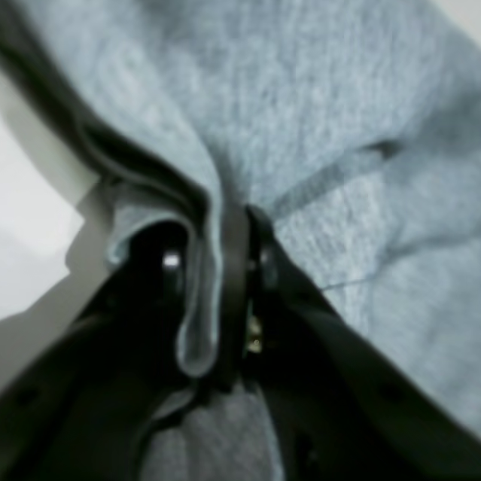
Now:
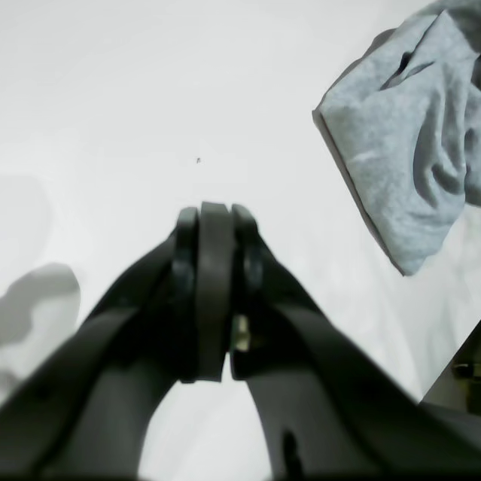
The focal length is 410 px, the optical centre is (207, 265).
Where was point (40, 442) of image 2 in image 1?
on the gripper
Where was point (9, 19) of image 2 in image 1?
out of view
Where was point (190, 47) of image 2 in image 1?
out of view
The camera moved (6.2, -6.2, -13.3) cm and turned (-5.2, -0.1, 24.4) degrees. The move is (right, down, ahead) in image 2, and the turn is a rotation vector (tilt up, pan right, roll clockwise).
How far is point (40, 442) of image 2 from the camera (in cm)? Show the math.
Match in image 1: it moves with the camera, so can't triangulate
Estimated depth ≈ 5.5 cm
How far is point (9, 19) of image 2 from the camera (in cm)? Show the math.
Match in image 1: out of view, so can't triangulate
Estimated depth ≈ 21.8 cm
